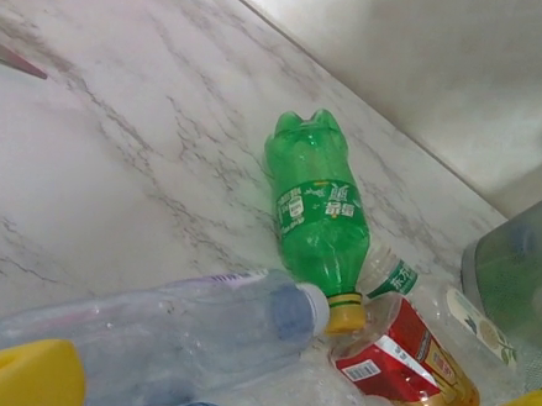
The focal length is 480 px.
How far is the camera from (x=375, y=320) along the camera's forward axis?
11.79 inches

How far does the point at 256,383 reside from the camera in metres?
0.224

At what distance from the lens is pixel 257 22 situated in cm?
48.4

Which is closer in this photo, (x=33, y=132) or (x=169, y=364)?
(x=169, y=364)

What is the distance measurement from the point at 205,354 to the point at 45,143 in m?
0.149

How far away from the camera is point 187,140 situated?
343 millimetres

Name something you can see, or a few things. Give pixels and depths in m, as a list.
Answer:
- pale-green bin [506,283]: 0.443 m

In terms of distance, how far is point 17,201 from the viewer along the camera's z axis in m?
0.249

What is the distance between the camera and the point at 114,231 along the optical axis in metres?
0.273

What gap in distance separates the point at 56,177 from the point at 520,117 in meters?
0.512

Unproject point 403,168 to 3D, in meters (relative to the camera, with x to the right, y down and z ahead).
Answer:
(0.148, -0.039, 0.532)

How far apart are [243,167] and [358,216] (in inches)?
3.81

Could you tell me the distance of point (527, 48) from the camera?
0.489m

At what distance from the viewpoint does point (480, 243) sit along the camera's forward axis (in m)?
0.513

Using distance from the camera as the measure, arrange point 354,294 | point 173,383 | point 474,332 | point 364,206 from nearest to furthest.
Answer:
point 173,383 < point 354,294 < point 474,332 < point 364,206

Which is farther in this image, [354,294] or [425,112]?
[425,112]

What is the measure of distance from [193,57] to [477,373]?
0.321 meters

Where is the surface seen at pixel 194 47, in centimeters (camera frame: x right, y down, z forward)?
(-6.1, -12.5, 40.1)
